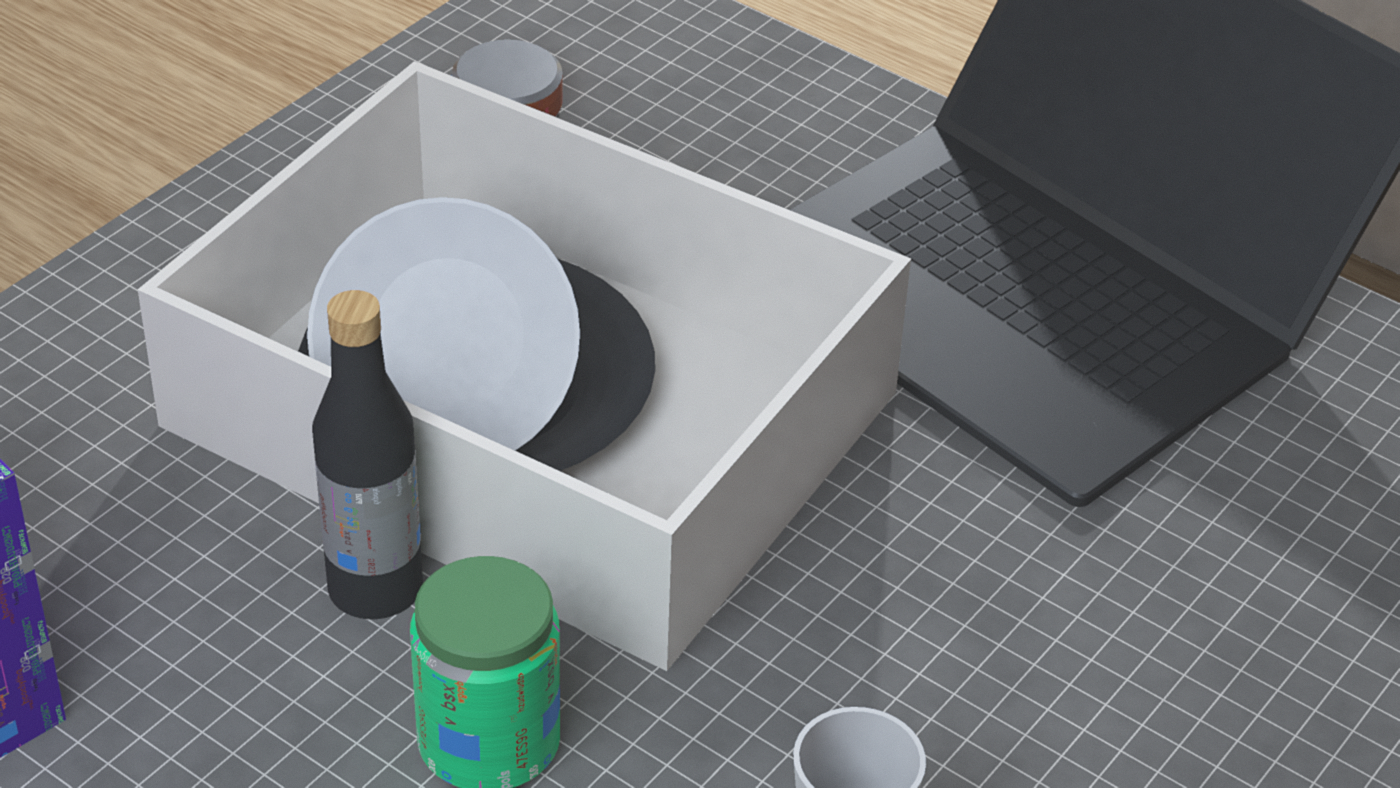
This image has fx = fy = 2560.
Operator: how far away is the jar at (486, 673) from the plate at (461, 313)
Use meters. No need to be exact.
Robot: ~0.3 m
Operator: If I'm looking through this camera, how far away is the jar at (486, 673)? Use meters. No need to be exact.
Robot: ~1.4 m
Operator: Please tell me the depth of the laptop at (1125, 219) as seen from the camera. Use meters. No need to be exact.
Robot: ~1.9 m
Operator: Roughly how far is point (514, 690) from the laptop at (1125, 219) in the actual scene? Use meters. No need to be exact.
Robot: ~0.7 m
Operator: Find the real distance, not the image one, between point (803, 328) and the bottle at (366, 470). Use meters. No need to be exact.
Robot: ~0.4 m
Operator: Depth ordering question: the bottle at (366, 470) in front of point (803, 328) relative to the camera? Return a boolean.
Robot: True
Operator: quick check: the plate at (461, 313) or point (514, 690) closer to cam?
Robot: Point (514, 690)
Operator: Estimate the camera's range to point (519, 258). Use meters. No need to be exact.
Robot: ~1.7 m
